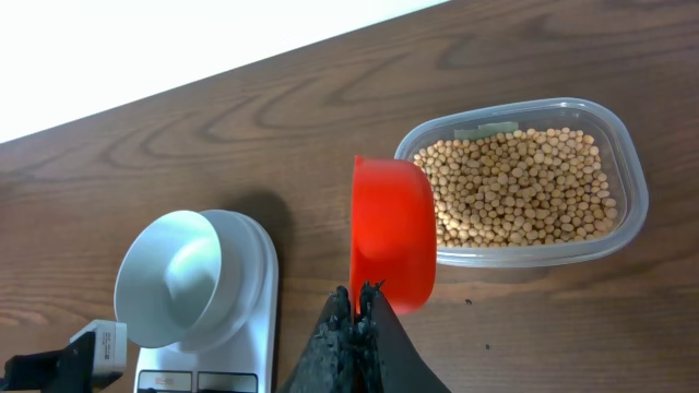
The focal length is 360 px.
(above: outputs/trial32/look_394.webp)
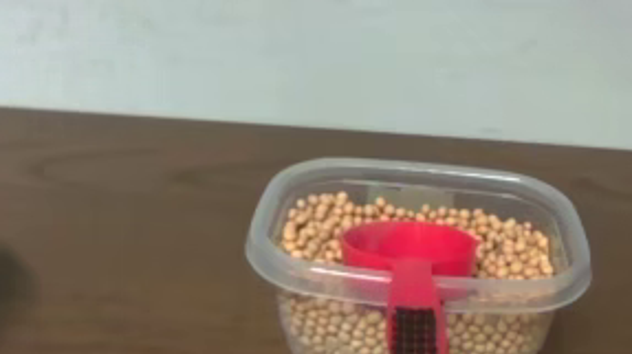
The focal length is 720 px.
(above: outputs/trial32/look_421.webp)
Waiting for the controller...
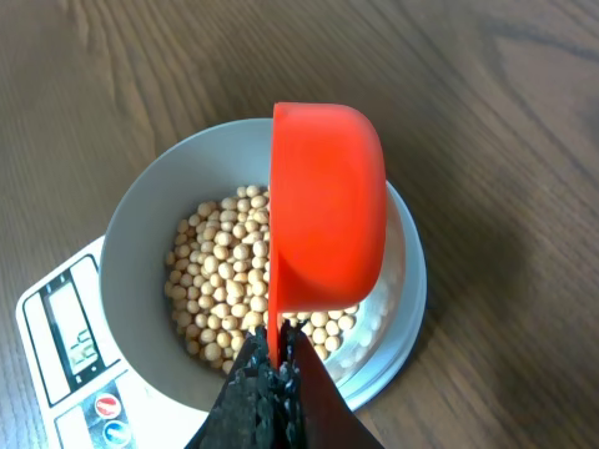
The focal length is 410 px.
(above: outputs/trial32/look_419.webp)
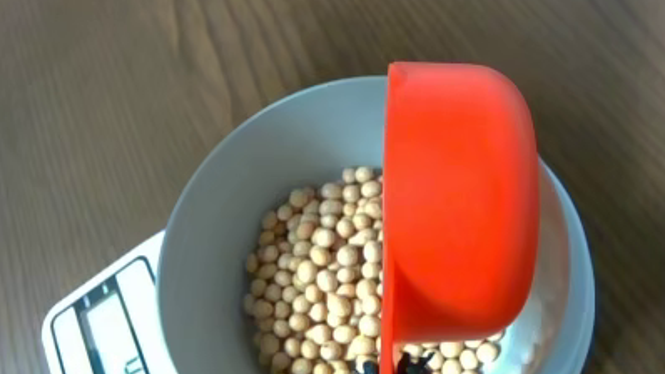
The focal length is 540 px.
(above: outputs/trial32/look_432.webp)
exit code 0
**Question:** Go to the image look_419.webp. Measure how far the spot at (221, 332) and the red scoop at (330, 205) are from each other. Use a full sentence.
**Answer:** The real-world distance between the spot at (221, 332) and the red scoop at (330, 205) is approximately 4.2 inches.

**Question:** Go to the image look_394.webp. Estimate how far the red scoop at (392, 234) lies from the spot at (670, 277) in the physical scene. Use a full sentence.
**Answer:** The direct distance between the spot at (670, 277) and the red scoop at (392, 234) works out to 10.4 inches.

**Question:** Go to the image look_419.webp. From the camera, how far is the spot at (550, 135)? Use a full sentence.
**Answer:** The camera sees the spot at (550, 135) at a depth of 9.9 inches.

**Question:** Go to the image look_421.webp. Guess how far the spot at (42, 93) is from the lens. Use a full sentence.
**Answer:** The camera's distance to the spot at (42, 93) comes out to 25.0 inches.

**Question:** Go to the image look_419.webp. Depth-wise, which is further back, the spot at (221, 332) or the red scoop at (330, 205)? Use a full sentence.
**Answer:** Of the spot at (221, 332) and the red scoop at (330, 205), the one sitting further away is the spot at (221, 332).

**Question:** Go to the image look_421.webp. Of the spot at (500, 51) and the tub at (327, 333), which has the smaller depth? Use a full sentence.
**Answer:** Between the tub at (327, 333) and the spot at (500, 51), the nearer to the camera turns out to be the tub at (327, 333).

